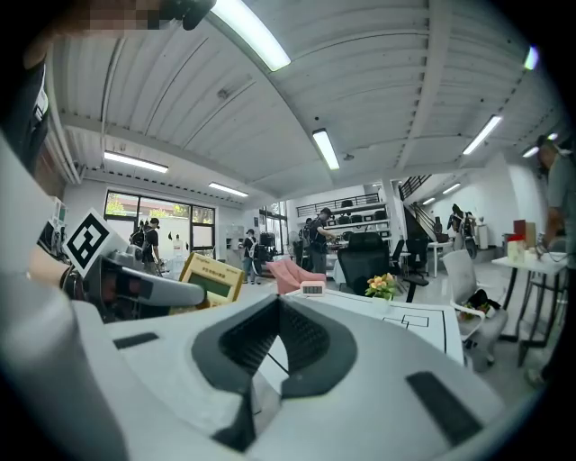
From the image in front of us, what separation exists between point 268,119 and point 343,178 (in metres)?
2.918

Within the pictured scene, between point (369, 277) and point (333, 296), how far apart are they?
2.113ft

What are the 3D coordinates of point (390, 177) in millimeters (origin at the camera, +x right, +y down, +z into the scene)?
(3040, -1476, 3068)

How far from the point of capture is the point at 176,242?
3.481 metres

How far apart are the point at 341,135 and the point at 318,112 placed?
2.342 feet

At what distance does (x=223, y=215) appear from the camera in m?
4.727

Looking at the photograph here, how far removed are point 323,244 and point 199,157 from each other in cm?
293.4

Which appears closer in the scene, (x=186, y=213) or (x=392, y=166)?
(x=392, y=166)

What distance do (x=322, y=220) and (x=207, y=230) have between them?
389.9 centimetres

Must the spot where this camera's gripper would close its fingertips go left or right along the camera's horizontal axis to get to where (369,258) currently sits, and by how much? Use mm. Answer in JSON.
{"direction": "right", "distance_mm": 807}

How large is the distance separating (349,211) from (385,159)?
163.3 cm

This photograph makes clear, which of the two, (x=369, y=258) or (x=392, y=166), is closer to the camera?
(x=369, y=258)

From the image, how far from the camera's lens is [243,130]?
71.62 inches

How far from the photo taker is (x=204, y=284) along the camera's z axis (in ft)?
0.500

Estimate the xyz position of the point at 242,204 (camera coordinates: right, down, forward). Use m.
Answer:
(-1.495, -0.989, 5.071)

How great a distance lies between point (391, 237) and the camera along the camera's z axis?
295.5cm

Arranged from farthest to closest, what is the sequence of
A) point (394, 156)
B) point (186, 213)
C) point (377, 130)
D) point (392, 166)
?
1. point (186, 213)
2. point (392, 166)
3. point (394, 156)
4. point (377, 130)

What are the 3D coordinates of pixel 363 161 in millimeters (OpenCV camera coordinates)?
(1999, -1688, 2827)

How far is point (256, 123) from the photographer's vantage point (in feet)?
5.637

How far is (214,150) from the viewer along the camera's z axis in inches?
86.76

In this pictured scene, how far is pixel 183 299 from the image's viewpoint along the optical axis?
4.52 inches

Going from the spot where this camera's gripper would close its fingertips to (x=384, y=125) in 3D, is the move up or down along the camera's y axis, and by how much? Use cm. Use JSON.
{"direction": "up", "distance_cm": 188.3}

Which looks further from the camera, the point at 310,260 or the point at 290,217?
the point at 290,217

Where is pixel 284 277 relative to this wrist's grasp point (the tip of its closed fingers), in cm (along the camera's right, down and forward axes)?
(5.0, 54.3, 155.4)

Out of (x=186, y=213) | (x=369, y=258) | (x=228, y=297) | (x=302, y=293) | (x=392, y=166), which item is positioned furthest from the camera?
(x=186, y=213)

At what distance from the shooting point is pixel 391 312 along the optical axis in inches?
15.50

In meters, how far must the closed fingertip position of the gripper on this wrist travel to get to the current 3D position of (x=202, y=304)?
0.106
